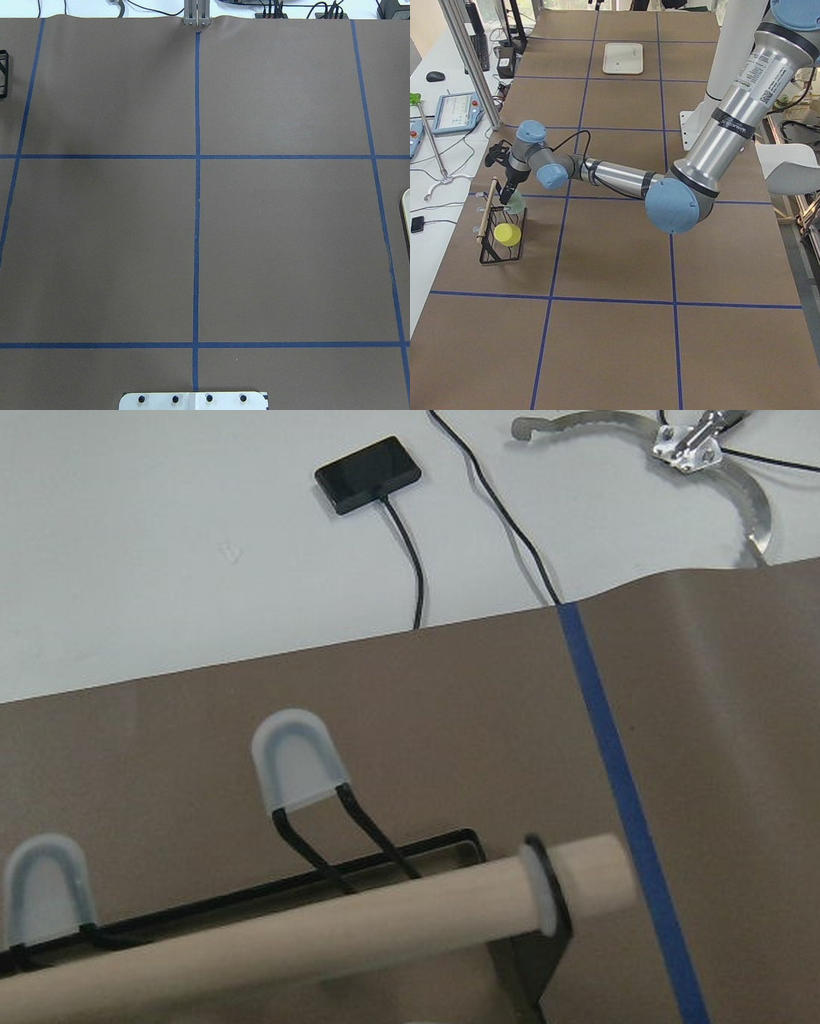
How much distance separates the camera from the wooden rod at (283, 945)? In cm, please.
=> That's 12.3 centimeters.
Tell me the distance between the camera and the spot at pixel (686, 627). In cm, please.
=> 34.5 centimeters from the camera.
In this picture, how far from the camera is the spot at pixel (149, 453)? In cm, please.
=> 60.0 centimeters.
What's the depth to the spot at pixel (549, 750)? In cm, please.
=> Roughly 32.8 centimeters from the viewpoint.
How far is the spot at pixel (15, 431) from me, looking through this camera? In cm, please.
=> Roughly 63.3 centimeters.
ok so the spot at pixel (781, 478) and the spot at pixel (723, 578), which one is further away from the camera in this shot
=> The spot at pixel (781, 478) is the more distant one.
Depth reading at the spot at pixel (603, 755)? In cm, please.
=> Approximately 32.4 centimeters.
Estimate the distance that separates the wooden rod at (283, 945) and the spot at pixel (603, 755). In cm, please.
=> Close to 23.0 centimeters.
